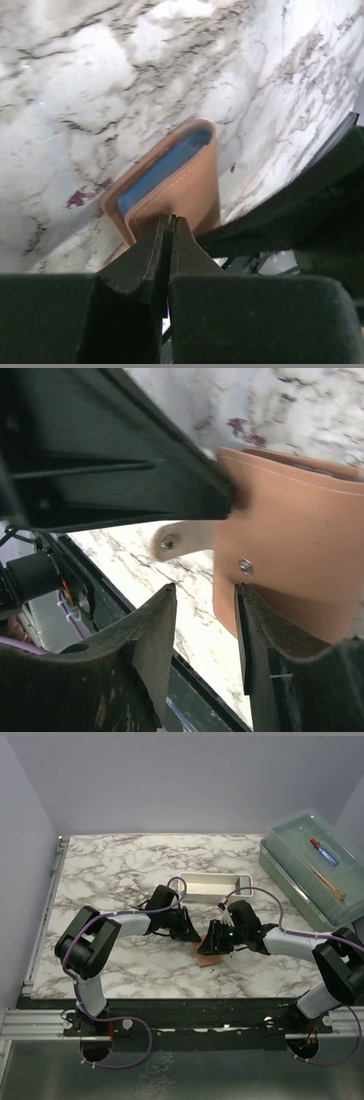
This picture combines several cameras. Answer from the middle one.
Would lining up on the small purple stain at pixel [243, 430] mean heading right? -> yes
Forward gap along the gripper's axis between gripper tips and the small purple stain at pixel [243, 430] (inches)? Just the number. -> 2.4
